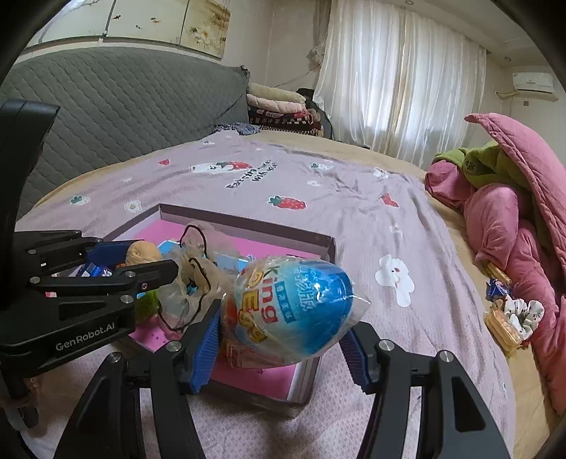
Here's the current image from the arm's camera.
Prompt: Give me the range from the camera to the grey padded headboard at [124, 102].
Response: 57 cm.

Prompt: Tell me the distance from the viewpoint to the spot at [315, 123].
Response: 182 cm.

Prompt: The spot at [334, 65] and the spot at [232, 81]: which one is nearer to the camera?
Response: The spot at [232, 81].

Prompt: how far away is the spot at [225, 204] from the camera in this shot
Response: 41 cm.

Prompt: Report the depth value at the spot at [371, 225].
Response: 40 cm.

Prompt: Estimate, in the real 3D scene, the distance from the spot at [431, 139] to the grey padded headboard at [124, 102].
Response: 296 cm.

